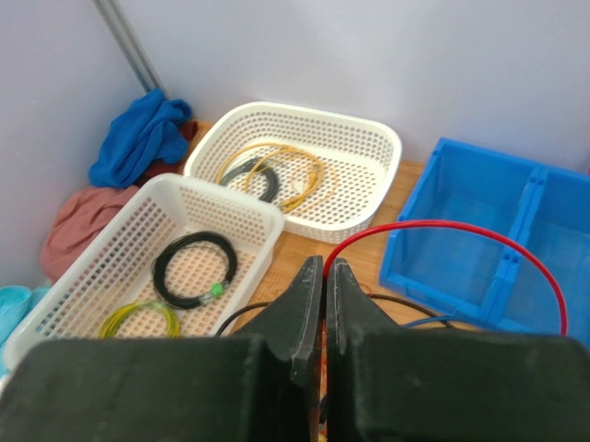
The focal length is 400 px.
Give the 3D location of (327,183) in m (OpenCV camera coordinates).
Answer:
(0.061, -0.069, 0.735)

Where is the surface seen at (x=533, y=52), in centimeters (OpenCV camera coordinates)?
(30.8, -21.8, 48.5)

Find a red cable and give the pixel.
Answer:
(488, 235)

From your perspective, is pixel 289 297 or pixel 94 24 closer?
pixel 289 297

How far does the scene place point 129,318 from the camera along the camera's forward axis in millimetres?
645

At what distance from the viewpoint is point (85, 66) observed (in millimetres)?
751

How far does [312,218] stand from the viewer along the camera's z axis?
0.698m

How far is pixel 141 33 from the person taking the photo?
779 millimetres

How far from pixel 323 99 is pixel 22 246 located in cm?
59.4

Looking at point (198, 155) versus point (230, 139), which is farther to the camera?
point (230, 139)

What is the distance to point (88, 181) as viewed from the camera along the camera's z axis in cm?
80.6

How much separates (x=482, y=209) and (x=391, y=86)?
0.254 metres

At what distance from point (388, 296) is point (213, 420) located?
585mm

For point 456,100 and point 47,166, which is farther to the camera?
point 47,166

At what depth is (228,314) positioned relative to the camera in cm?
52.1

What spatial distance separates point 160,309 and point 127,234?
0.431 feet

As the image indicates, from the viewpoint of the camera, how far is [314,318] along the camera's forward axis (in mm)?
89

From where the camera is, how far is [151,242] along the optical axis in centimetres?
69.6
